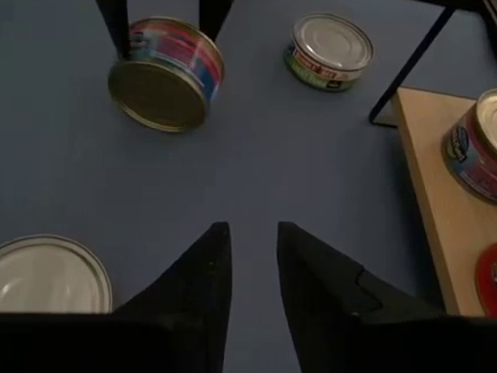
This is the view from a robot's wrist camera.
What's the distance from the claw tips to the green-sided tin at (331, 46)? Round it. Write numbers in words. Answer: Thirty-two centimetres
